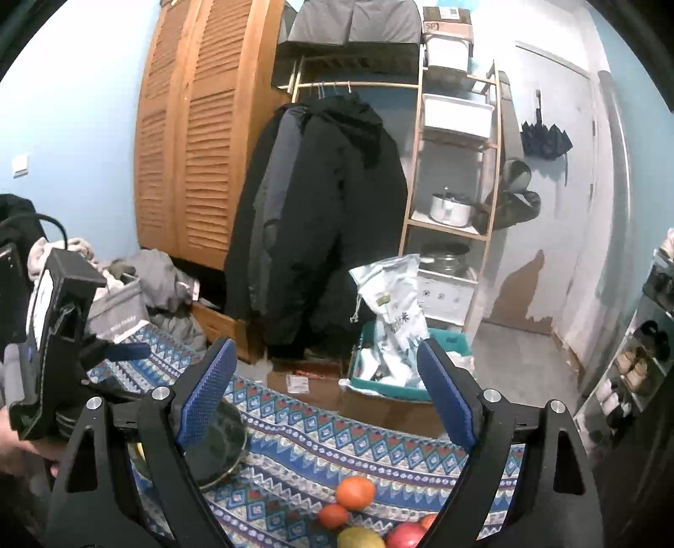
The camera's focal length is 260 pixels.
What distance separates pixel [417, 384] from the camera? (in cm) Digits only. 60.6
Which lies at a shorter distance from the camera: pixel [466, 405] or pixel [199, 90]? pixel [466, 405]
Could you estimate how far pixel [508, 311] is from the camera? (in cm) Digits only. 144.1
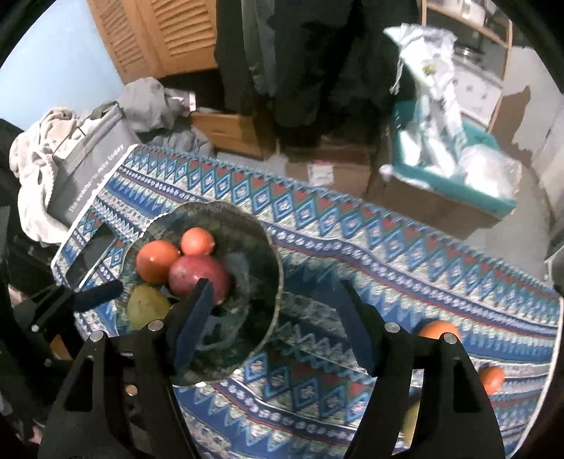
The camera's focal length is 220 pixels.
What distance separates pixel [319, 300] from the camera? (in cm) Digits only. 21.9
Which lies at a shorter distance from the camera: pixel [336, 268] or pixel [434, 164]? pixel [336, 268]
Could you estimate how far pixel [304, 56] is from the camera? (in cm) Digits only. 33.0
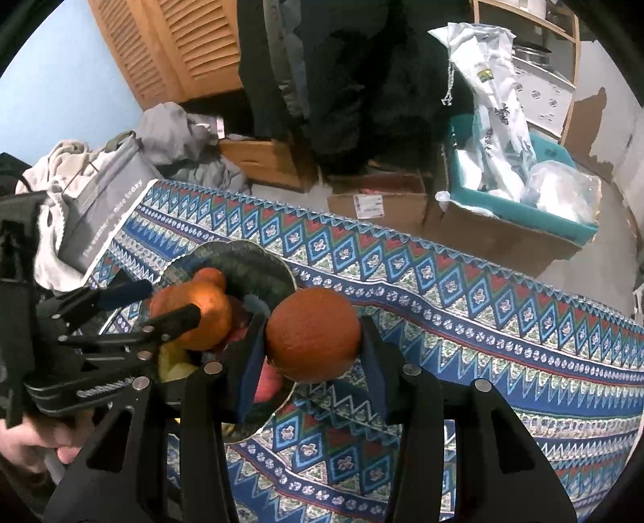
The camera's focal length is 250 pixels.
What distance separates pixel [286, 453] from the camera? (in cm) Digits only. 18.0
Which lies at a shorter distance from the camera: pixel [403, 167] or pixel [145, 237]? pixel [145, 237]
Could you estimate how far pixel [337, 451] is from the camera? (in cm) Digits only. 17.0
